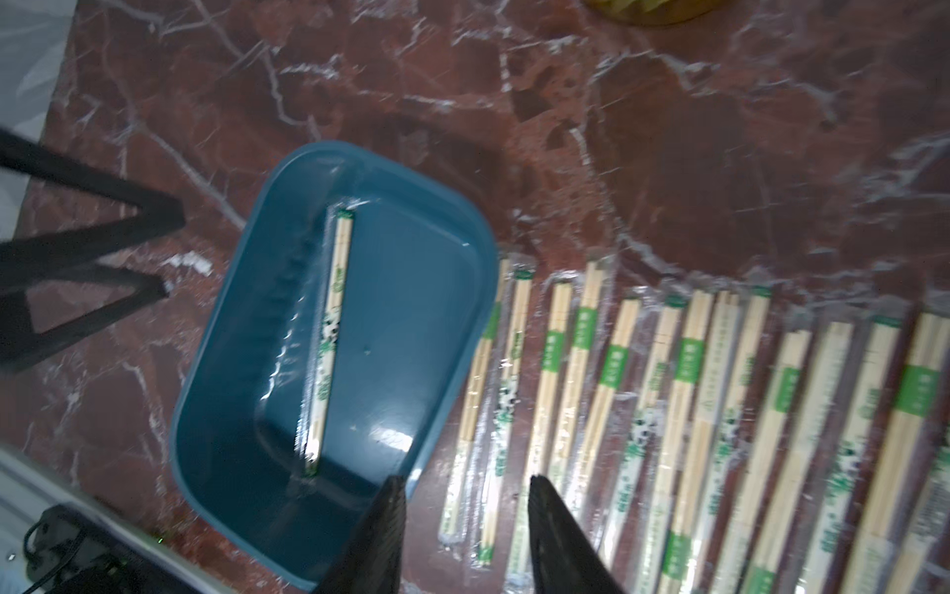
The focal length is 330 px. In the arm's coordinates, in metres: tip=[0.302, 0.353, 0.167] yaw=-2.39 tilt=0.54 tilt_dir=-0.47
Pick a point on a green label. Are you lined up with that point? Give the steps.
Green label: at (690, 349)
Where the gripper would land: (507, 382)
Error right in the picture: about 0.122 m
Error up in the picture: about 0.026 m
Picture right, in the arm's axes = (cos(yaw), sin(yaw)) = (cos(-2.39), sin(-2.39)) = (-0.731, -0.683)
Picture up, in the arm's axes = (-sin(yaw), cos(yaw)) = (0.683, -0.731)
Move = error right * picture right + error up * picture up = 0.122 * (-0.731, -0.683) + 0.026 * (0.683, -0.731) = (-0.071, -0.102) m
Goal = tip + move = (0.302, 0.353) + (-0.071, -0.102) = (0.231, 0.251) m
Length of the move = sqrt((-0.071)^2 + (-0.102)^2) = 0.124 m
Lined up (within 0.02 m)? 0.124 >= 0.02, so no
